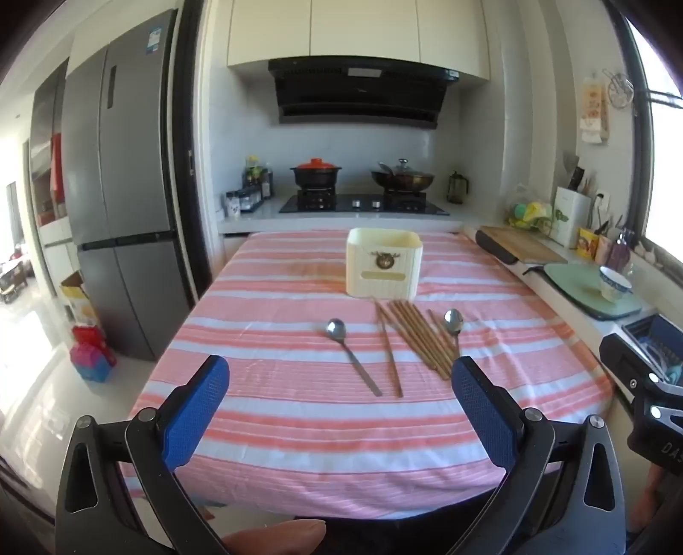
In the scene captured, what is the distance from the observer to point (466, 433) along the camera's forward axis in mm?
276

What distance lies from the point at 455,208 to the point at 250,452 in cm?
135.3

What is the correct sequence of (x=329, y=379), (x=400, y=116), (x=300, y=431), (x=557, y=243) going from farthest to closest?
(x=400, y=116) > (x=557, y=243) > (x=329, y=379) > (x=300, y=431)

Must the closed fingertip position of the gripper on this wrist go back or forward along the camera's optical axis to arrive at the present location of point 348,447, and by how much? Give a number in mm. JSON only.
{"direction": "forward", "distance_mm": 143}

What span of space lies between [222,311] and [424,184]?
1037 mm

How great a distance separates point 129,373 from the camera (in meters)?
1.16

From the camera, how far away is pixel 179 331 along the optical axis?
456mm

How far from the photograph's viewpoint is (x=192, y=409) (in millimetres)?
73

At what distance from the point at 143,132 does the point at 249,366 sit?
1.03 metres

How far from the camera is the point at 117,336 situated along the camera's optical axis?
1.20 metres

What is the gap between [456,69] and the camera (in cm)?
83.9

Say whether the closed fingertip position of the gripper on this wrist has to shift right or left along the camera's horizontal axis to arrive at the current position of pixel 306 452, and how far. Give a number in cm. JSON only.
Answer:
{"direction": "left", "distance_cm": 3.9}

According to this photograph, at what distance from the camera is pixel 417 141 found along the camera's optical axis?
4.430 ft

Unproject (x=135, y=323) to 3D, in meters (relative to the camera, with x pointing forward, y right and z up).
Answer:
(1.141, -1.138, -0.229)

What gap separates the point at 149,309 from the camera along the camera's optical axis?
1.09 meters

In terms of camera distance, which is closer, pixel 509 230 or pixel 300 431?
pixel 300 431

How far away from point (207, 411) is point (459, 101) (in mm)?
1796

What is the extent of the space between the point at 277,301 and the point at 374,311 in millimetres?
211

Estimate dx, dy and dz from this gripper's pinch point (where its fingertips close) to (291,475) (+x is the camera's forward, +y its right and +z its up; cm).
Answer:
(10.7, -5.4, -18.5)

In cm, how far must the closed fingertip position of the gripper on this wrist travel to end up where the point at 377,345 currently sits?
33.2

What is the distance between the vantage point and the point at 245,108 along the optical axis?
1.15m

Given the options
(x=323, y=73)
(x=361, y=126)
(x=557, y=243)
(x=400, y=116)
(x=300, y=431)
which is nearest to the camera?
(x=300, y=431)

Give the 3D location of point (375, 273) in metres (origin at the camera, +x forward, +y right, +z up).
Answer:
(0.554, 0.076, 0.018)

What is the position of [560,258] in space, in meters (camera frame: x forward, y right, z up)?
(0.638, 0.727, 0.080)

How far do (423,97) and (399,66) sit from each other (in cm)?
28.4

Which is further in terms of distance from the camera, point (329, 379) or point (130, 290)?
point (130, 290)
